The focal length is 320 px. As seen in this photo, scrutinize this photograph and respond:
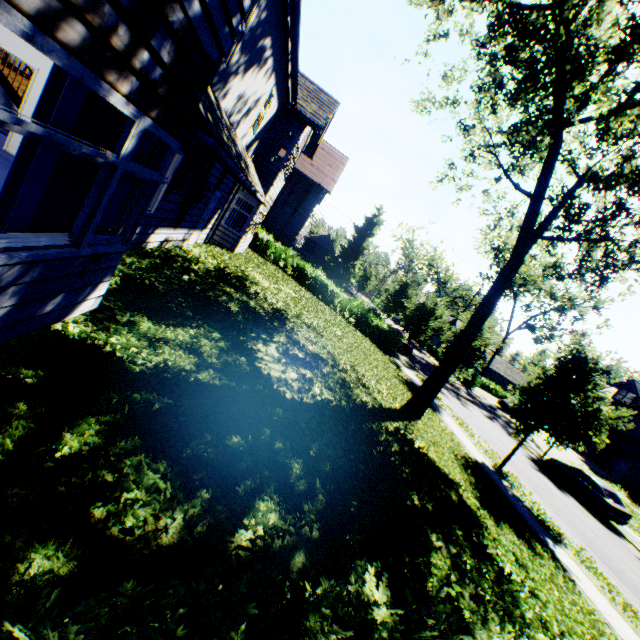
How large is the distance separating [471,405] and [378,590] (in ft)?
93.1

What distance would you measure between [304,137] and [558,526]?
19.7m

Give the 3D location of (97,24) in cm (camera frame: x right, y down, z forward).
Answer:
(-149, -198, 214)

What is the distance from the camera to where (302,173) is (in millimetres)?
25906

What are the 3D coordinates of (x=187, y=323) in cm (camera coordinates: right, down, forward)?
(-248, 7, 599)

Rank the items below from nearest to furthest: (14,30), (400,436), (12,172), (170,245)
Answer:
(14,30) → (12,172) → (400,436) → (170,245)

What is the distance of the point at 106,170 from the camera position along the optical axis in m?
3.17

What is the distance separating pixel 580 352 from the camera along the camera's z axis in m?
13.8

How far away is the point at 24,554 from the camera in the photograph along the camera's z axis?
203cm

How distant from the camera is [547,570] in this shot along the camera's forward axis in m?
8.41

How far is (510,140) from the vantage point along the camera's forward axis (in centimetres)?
1584

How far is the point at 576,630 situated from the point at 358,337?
16321 mm

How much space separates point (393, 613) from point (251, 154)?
13981mm

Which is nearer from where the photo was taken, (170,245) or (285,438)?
(285,438)

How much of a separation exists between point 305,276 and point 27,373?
72.1 ft

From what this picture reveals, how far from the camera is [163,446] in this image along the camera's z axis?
10.5ft

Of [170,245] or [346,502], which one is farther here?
[170,245]

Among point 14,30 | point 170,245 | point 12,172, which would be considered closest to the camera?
point 14,30

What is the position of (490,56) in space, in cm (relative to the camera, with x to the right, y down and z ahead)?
(718, -1109, 1347)

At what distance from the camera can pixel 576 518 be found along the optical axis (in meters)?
15.5

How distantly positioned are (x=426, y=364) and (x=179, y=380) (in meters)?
34.5

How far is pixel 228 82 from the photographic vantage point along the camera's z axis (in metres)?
7.29

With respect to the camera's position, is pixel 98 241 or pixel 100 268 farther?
pixel 100 268
